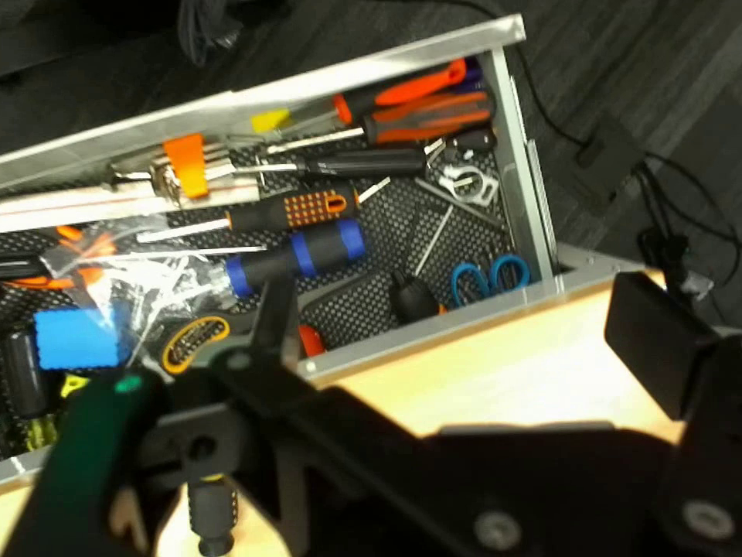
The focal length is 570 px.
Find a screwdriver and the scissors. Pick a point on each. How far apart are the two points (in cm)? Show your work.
Screwdriver: at (295, 210), depth: about 48.4 cm
Scissors: at (508, 277), depth: about 53.2 cm
Difference across the image: about 20.1 cm
Depth difference = 53.2 - 48.4 = 4.8 cm
Straight-line distance = sqrt(difference across the image^2 + depth difference^2) = sqrt(20.1^2 + 4.8^2) = 20.7 cm
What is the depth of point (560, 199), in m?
1.20
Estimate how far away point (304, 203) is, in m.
0.48
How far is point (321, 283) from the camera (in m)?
0.51
